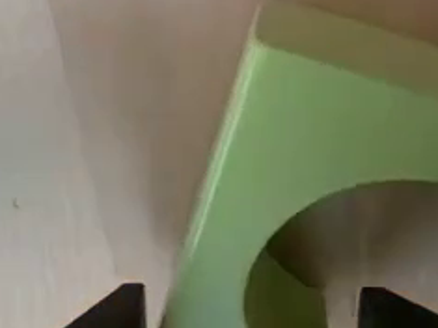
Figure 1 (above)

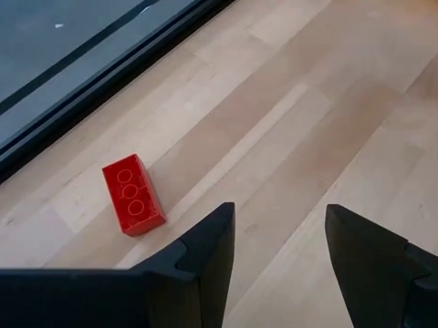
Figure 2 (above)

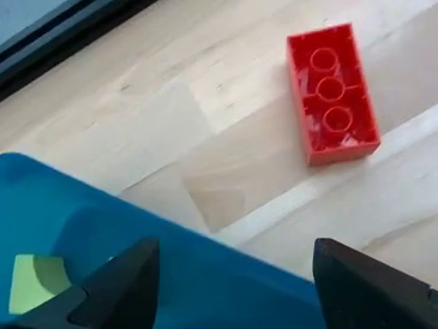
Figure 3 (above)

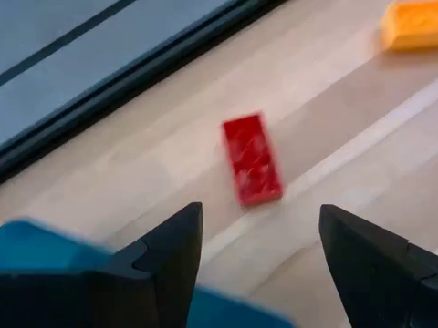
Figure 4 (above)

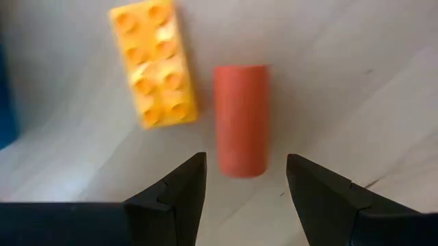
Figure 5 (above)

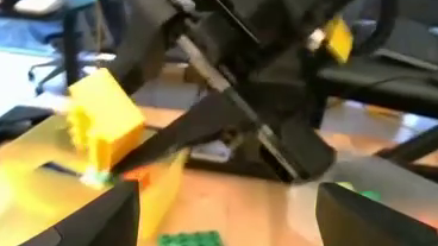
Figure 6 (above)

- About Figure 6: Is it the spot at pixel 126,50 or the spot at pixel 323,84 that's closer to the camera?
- The spot at pixel 126,50
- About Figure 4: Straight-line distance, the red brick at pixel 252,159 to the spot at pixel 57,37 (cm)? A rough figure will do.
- Around 171 centimeters
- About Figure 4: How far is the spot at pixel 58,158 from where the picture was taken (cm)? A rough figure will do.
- Around 26 centimeters
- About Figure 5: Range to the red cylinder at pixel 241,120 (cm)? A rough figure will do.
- Around 12 centimeters
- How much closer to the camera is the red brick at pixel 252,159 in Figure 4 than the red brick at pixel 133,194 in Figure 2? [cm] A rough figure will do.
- 4 centimeters
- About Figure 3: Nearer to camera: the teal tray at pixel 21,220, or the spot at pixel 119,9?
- The teal tray at pixel 21,220
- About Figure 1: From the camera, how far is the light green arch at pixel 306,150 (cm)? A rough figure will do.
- Around 8 centimeters
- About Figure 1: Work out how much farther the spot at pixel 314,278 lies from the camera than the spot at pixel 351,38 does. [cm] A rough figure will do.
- Around 3 centimeters
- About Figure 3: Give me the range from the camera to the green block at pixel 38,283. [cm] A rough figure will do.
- Around 18 centimeters
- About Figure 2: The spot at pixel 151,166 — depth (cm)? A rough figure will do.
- Around 29 centimeters
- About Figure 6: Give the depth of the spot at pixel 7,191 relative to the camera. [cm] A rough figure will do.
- Around 43 centimeters
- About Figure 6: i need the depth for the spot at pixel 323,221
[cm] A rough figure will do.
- Around 10 centimeters
